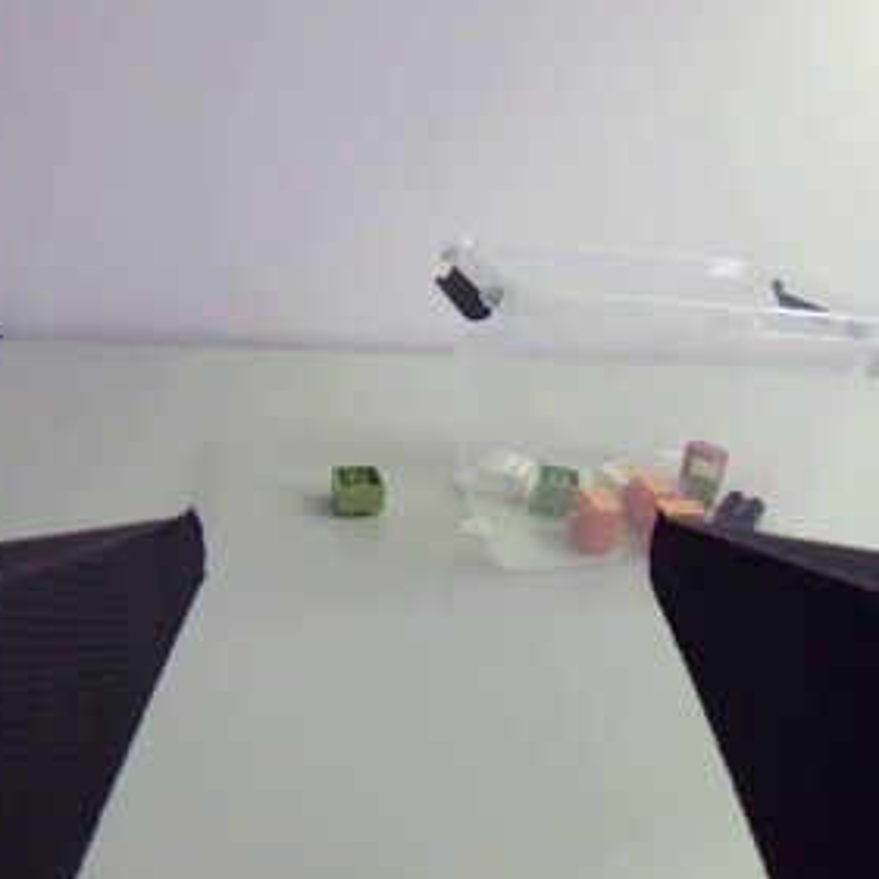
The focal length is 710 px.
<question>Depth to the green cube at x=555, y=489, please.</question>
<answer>About 40.4 centimetres.</answer>
